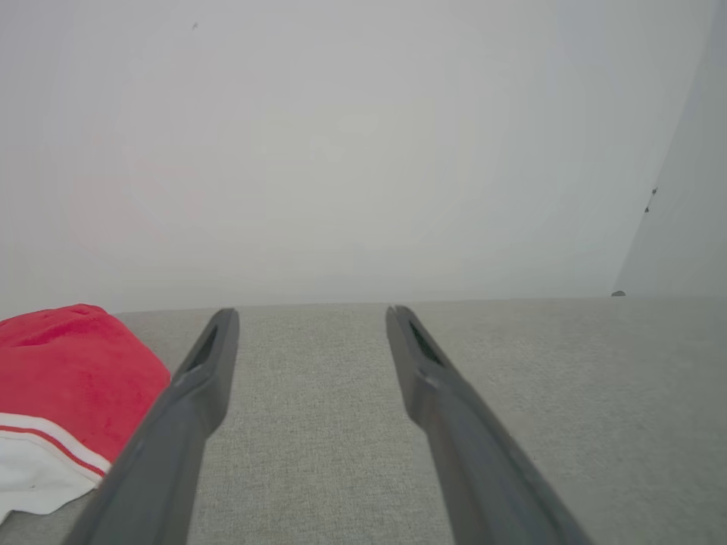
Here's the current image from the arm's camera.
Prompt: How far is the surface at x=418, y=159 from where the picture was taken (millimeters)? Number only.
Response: 601

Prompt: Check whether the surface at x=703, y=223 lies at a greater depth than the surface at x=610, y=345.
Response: yes

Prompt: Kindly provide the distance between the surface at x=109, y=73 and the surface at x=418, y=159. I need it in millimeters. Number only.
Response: 455

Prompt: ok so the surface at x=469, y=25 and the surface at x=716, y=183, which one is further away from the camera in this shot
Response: surface at x=716, y=183

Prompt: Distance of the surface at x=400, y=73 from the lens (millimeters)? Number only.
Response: 527

